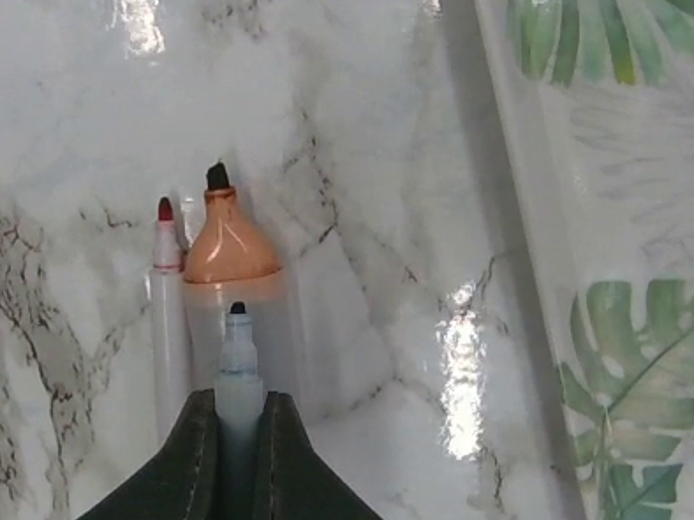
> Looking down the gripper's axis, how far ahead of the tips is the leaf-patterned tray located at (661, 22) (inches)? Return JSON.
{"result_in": 2.1}
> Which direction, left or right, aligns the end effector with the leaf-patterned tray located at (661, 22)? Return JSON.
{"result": "right"}
